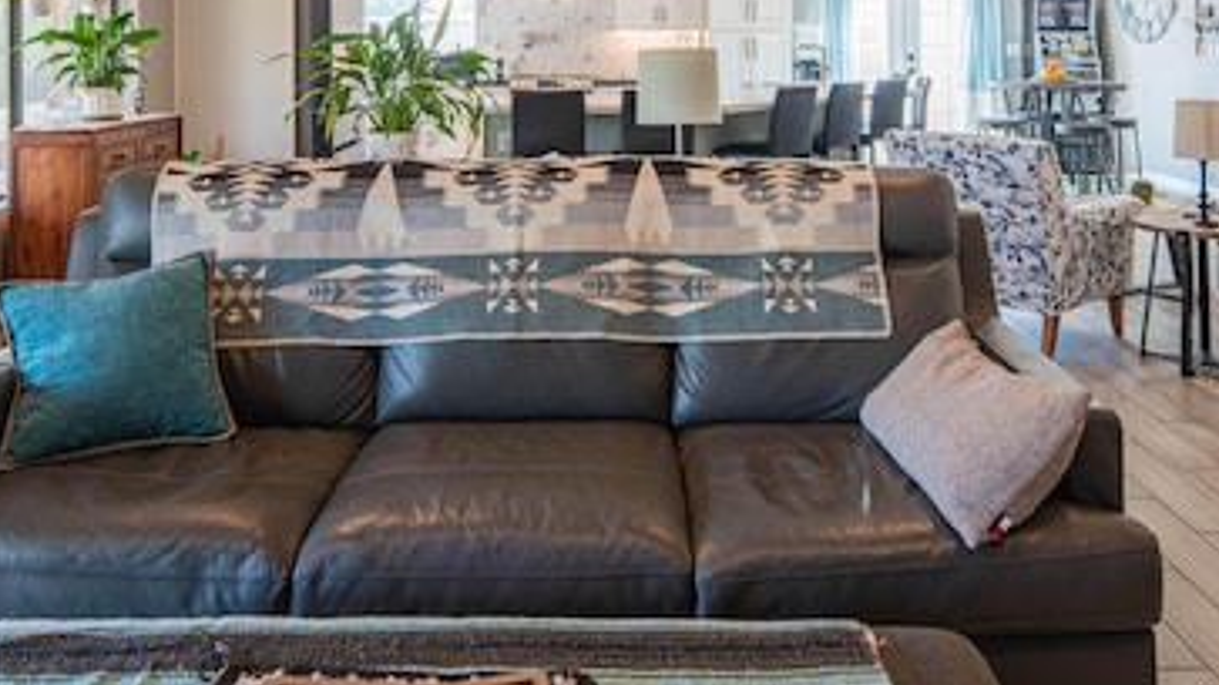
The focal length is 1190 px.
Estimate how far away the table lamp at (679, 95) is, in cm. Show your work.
Edge pixels: (679, 47), (679, 157)
True span ≈ 36.4 cm
Apparent span = 157 − 47 = 110 px
Depth = focal length × true span / apparent span = 1190 × 36.4 / 110 = 393.8 cm
